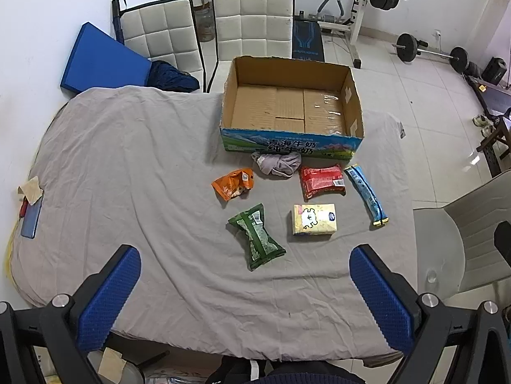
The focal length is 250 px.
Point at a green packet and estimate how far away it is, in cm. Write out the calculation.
Location: (264, 247)
Opposite edges: (243, 211), (268, 261)
Span in the image = sqrt((268 - 243)**2 + (261 - 211)**2) = 56 px
Actual span ~ 10.7 cm
Depth = focal length * actual span / span in the image = 250 * 10.7 / 56 = 47.8 cm
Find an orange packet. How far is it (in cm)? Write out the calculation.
Location: (236, 182)
Opposite edges: (217, 192), (252, 174)
Span in the image = sqrt((252 - 217)**2 + (192 - 174)**2) = 39 px
Actual span ~ 8.3 cm
Depth = focal length * actual span / span in the image = 250 * 8.3 / 39 = 53.2 cm
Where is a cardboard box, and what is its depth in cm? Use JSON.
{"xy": [280, 105], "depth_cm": 63.2}
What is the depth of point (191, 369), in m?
0.778
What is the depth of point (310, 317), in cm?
40.3
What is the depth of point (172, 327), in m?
0.397
